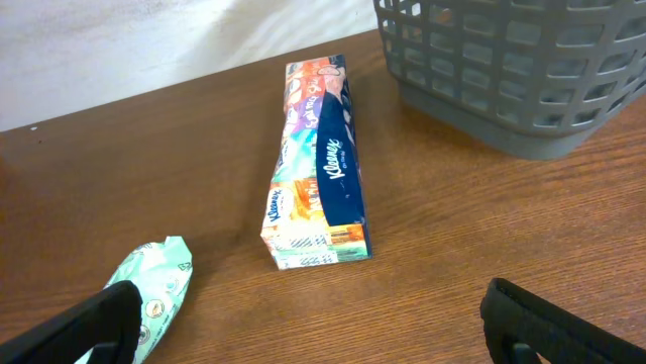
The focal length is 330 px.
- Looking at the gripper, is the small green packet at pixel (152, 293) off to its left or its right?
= left
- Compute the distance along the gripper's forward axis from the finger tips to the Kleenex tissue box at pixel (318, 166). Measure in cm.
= 16.6
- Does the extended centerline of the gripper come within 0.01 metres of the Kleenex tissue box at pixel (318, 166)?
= no
